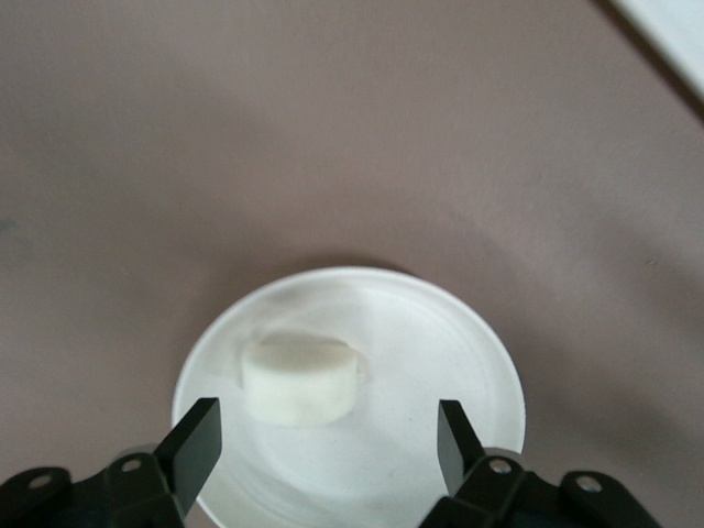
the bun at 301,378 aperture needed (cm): 7
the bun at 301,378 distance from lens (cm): 23
